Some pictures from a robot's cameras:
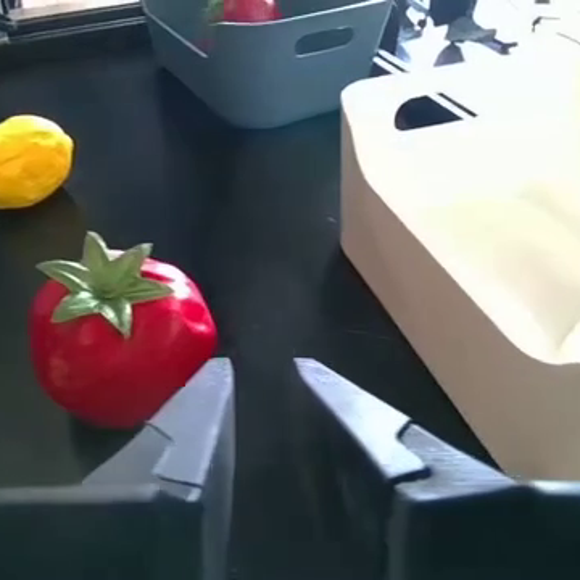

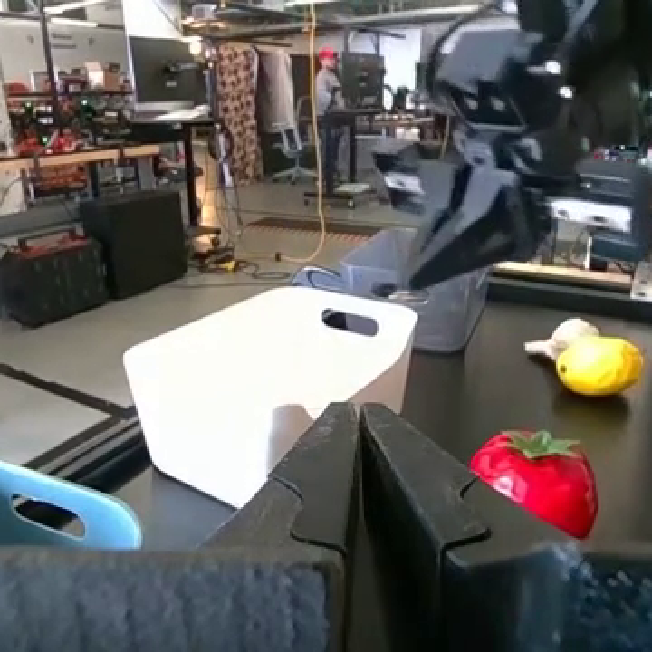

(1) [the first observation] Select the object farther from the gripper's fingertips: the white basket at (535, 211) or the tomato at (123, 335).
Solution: The white basket.
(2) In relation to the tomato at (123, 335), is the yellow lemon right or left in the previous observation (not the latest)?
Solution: Left.
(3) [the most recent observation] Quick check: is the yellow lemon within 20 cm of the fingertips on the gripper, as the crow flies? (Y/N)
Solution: N.
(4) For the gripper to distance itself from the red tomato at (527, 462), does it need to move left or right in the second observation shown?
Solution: Left.
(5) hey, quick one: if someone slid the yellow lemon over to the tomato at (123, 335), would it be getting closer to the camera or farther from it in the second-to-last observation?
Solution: Closer.
